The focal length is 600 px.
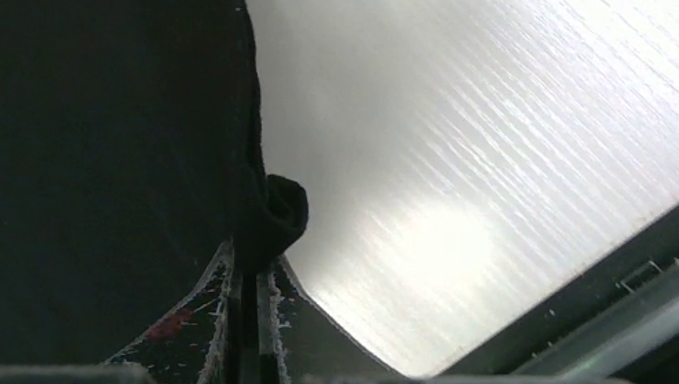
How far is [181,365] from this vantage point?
0.240ft

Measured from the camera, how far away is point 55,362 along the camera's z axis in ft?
0.883

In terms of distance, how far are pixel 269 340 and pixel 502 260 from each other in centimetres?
14.6

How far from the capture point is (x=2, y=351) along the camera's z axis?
276mm

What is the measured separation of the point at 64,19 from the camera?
0.221 meters

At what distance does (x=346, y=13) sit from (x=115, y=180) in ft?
0.384

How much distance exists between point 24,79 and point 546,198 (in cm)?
20.7

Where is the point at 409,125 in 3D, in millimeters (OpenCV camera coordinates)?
(23, -23, 209)

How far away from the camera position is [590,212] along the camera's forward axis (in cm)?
20.6

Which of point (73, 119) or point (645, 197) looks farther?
point (73, 119)

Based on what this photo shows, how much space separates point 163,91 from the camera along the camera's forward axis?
0.223 meters

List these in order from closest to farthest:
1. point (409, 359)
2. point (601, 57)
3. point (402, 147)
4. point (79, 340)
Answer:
point (601, 57) → point (402, 147) → point (409, 359) → point (79, 340)

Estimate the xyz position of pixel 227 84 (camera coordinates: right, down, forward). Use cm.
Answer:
(-4.1, -4.0, 21.5)

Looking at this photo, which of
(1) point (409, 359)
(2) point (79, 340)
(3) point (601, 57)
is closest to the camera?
(3) point (601, 57)

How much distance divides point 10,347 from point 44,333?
0.024 metres

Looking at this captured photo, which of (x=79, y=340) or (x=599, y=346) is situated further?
(x=79, y=340)

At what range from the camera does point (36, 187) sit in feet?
0.810

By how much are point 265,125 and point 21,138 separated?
4.39 inches

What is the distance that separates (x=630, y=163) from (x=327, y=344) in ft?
0.493

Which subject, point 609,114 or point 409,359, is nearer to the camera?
point 609,114

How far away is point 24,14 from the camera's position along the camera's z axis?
0.223 metres

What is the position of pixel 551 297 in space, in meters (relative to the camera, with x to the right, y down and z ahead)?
(0.073, 0.037, 0.218)

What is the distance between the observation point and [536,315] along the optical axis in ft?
0.726
